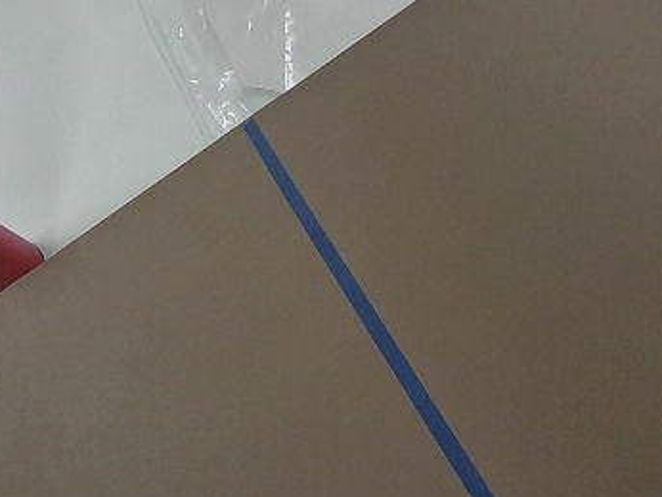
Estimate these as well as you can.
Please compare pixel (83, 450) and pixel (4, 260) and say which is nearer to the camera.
pixel (83, 450)

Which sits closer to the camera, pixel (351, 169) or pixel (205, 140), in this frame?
pixel (351, 169)

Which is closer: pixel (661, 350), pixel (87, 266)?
pixel (661, 350)

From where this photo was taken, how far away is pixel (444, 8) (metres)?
0.594 m

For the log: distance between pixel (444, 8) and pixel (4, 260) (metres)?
0.389 m

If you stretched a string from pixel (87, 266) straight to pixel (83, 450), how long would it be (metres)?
0.124 m

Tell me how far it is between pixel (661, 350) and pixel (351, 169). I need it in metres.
0.213 m

